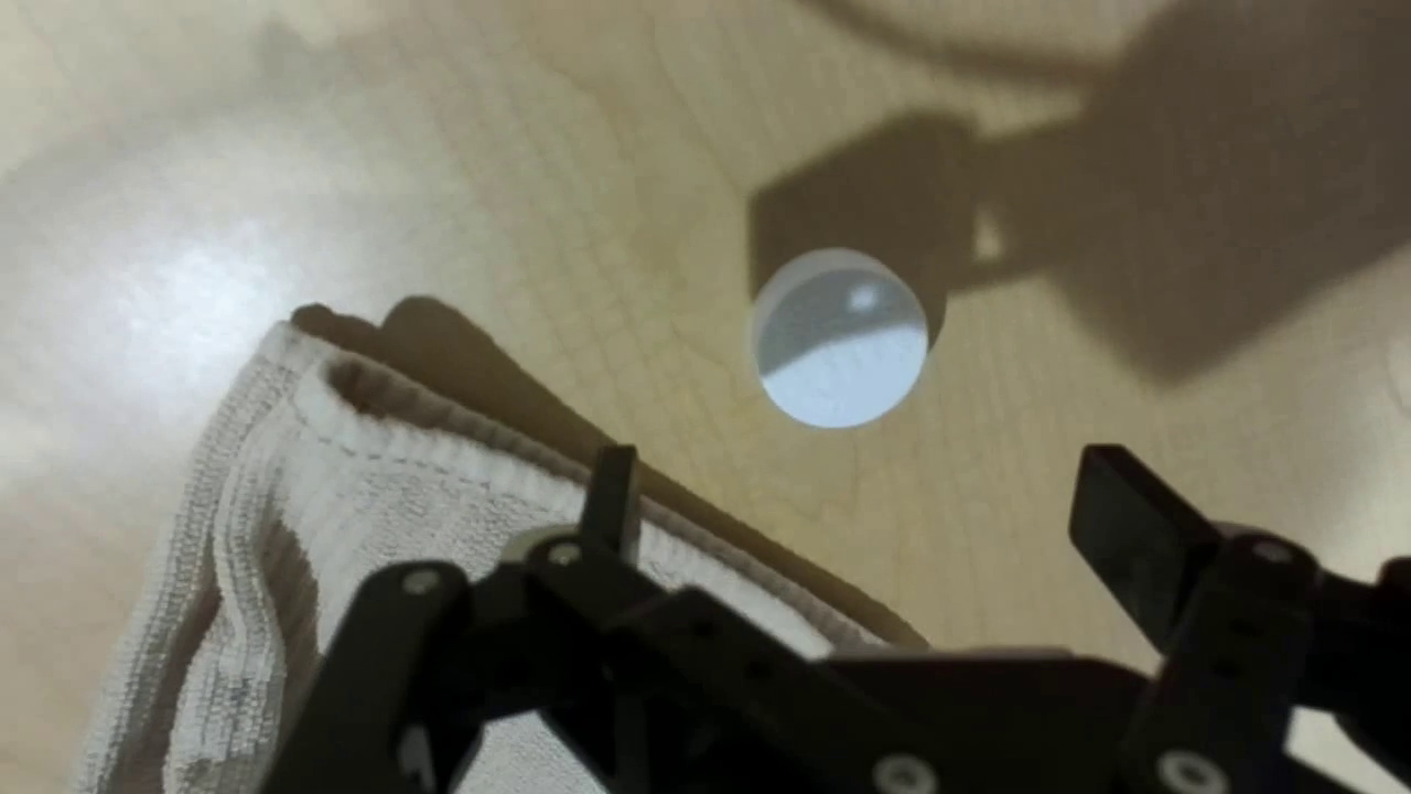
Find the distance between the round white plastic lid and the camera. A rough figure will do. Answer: 201 millimetres
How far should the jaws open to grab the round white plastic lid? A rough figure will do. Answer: 43 millimetres
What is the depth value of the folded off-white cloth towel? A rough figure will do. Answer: 203 millimetres
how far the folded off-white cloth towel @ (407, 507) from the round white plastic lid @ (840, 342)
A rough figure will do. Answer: 116 millimetres
